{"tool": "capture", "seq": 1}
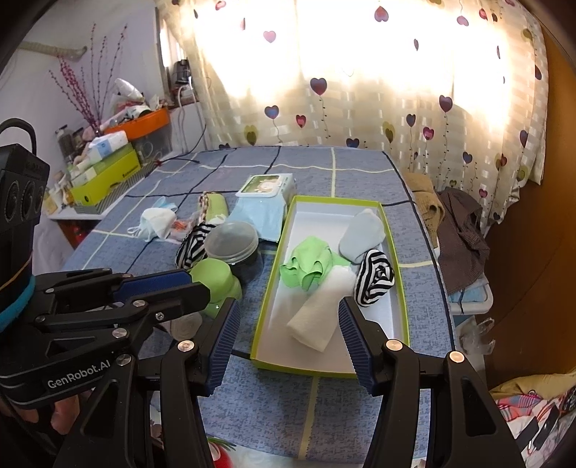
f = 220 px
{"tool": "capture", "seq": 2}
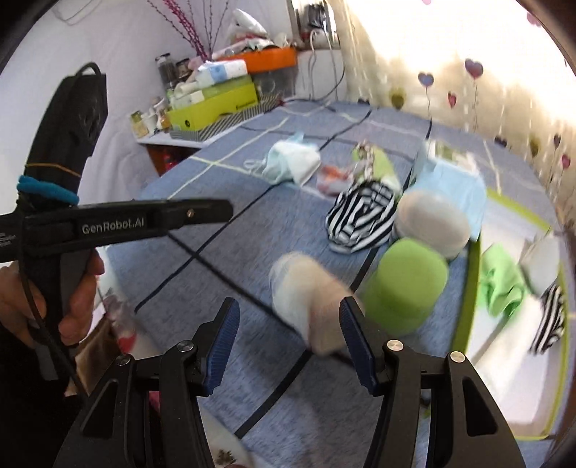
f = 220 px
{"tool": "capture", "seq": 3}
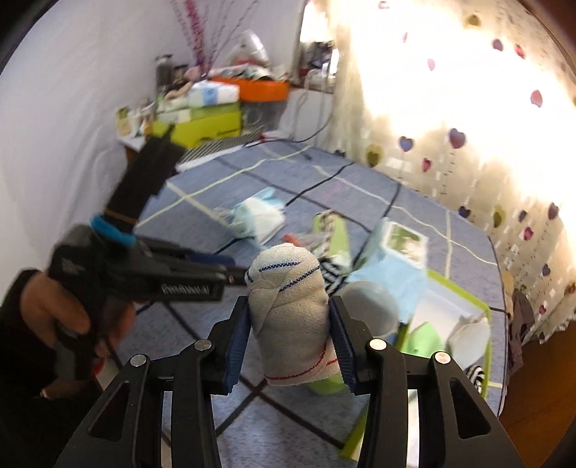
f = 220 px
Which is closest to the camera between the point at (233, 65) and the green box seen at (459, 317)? green box seen at (459, 317)
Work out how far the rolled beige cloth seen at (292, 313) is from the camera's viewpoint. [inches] 4.0
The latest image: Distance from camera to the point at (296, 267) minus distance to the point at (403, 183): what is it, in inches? -19.3
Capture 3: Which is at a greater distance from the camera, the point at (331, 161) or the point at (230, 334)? point at (331, 161)
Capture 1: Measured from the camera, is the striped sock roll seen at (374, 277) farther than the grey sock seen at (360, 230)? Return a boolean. False
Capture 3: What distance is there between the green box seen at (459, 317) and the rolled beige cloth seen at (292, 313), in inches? 13.0
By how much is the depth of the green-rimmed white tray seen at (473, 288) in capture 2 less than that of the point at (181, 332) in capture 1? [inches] 2.9
